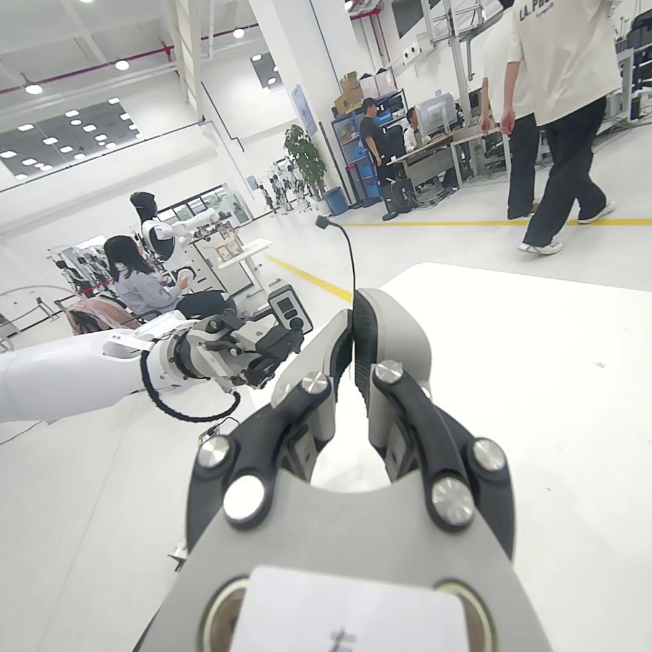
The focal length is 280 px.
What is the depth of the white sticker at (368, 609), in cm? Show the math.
Physical size ≈ 3.6 cm
Edges: (241, 609), (464, 609)
Size in pixels = 464 - 241 = 223 px
Distance from the camera = focal length * physical size / size in pixels = 280 * 3.6 / 223 = 4.5 cm
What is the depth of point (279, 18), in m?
3.84
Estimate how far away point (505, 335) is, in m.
0.46
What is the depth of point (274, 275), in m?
3.90
